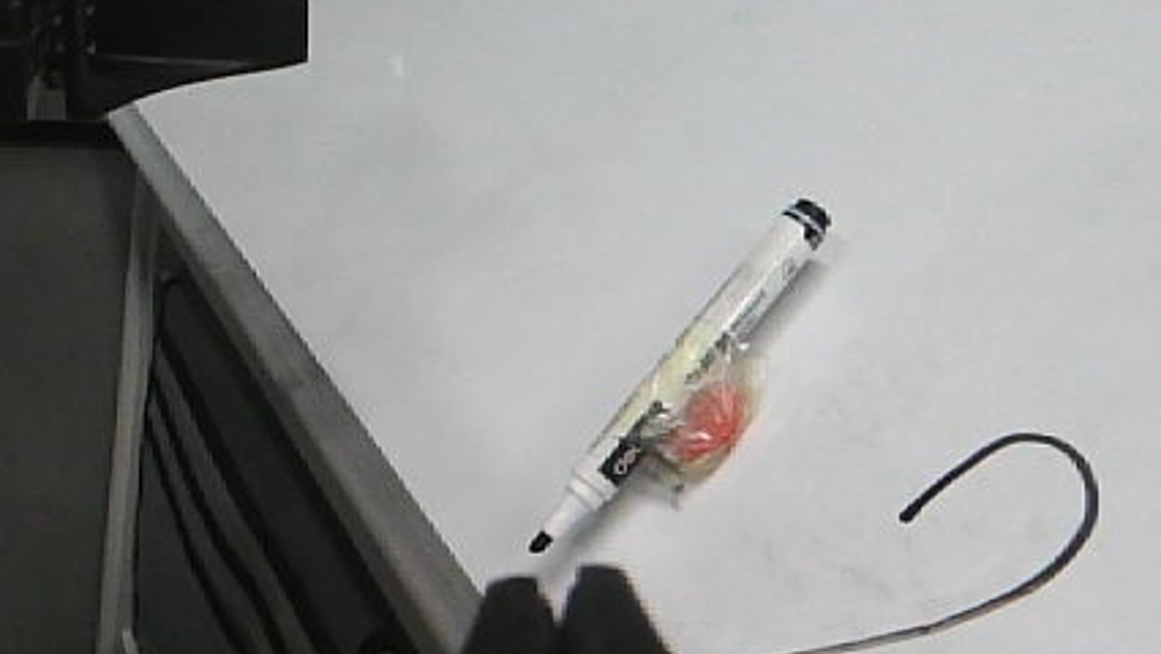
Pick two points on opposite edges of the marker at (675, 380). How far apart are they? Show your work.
Real span ≈ 13.9 cm
Edge pixels: (533, 552), (819, 208)
Apparent span = sqrt((819 - 533)^2 + (552 - 208)^2) = 447 px
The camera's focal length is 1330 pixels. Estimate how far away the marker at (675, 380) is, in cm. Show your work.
Depth = focal length * real span / apparent span = 1330 * 13.9 / 447 = 41.4 cm
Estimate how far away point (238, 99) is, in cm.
75.7
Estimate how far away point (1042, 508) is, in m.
0.338
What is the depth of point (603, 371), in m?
0.458
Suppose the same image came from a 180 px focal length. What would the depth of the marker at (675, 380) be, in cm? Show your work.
Depth = focal length * real span / apparent span = 180 * 13.9 / 447 = 5.6 cm
